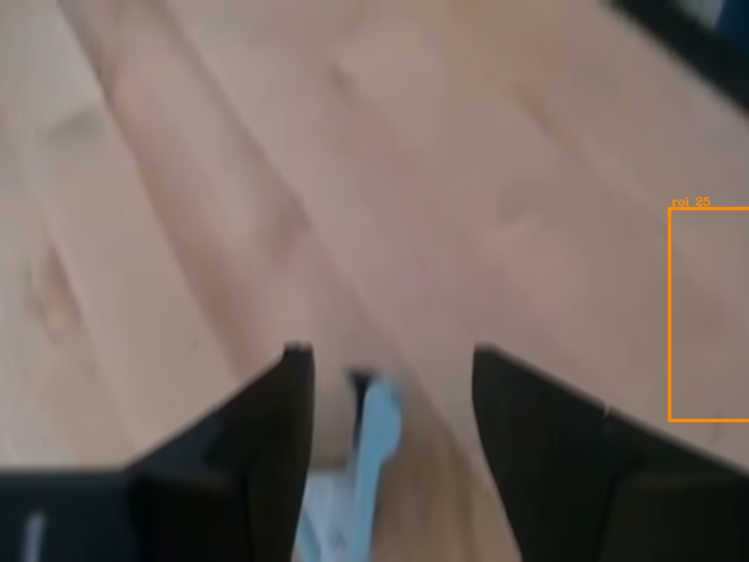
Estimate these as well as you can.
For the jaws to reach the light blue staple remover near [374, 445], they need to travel 3mm left, 41mm down and 30mm forward.
